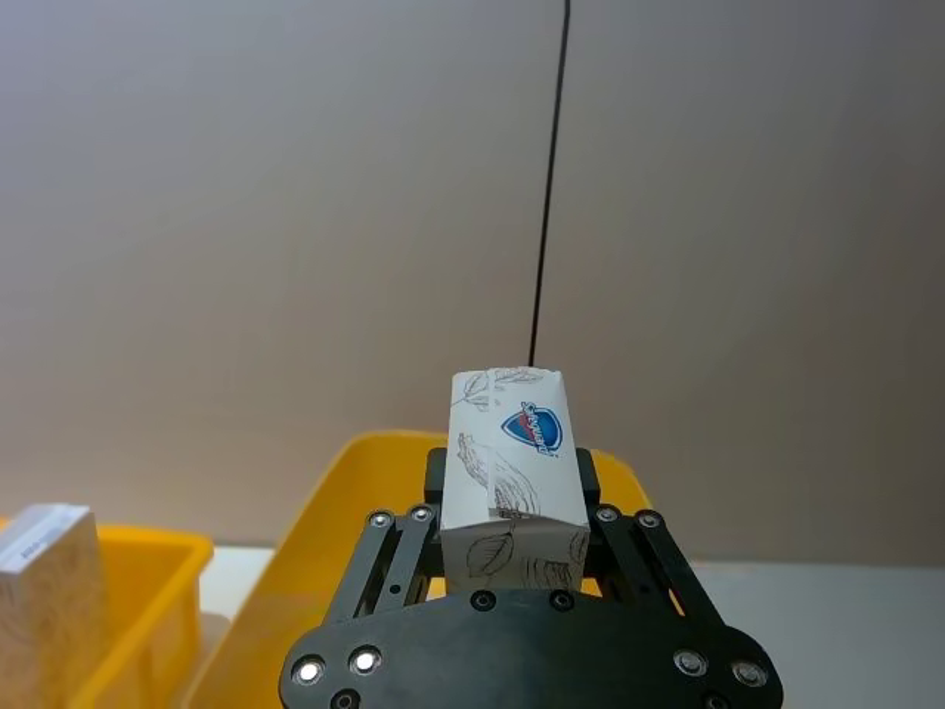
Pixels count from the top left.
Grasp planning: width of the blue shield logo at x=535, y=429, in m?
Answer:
0.014 meters
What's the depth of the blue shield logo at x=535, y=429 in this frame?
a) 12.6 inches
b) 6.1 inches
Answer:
b) 6.1 inches
